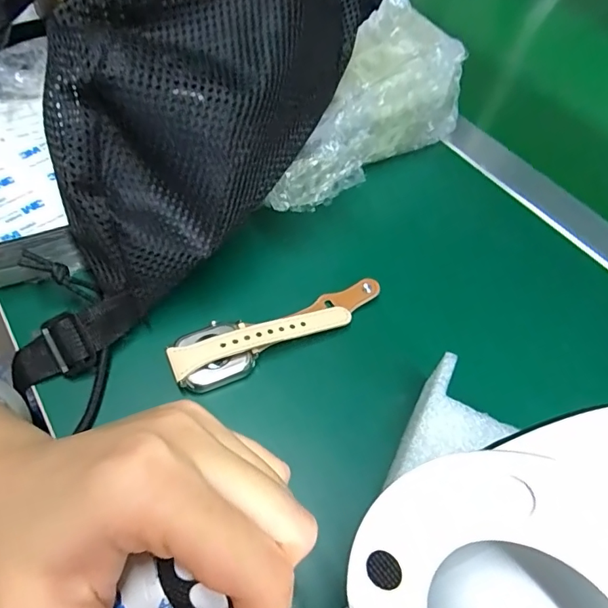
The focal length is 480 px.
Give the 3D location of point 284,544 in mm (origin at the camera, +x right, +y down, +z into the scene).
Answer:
(-5, 58, 112)

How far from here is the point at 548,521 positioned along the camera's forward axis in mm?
105

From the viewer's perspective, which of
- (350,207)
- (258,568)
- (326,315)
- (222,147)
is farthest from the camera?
(350,207)

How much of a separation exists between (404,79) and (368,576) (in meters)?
0.31

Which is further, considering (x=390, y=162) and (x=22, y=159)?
(x=390, y=162)

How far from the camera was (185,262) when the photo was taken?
25.1cm

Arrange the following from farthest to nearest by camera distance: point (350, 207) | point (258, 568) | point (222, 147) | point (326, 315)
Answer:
point (350, 207)
point (326, 315)
point (222, 147)
point (258, 568)

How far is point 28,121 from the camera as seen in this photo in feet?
0.98

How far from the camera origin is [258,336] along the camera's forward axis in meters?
0.26

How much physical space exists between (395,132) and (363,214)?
6.4 cm

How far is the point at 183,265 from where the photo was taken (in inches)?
9.93

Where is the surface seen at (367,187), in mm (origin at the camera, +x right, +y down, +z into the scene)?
(50, -91, 386)

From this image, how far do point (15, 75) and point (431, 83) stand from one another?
0.28 metres

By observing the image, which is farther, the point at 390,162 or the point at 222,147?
the point at 390,162

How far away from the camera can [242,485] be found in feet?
0.38

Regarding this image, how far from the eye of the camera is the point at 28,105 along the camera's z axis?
30.9 cm

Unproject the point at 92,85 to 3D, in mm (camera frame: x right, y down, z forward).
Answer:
(-92, -95, 207)

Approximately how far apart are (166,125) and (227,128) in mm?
29

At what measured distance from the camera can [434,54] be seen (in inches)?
13.41

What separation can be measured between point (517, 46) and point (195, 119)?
31.52 inches

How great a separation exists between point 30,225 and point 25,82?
0.383ft

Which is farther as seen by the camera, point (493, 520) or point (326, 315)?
point (326, 315)

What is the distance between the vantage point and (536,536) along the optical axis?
106 millimetres
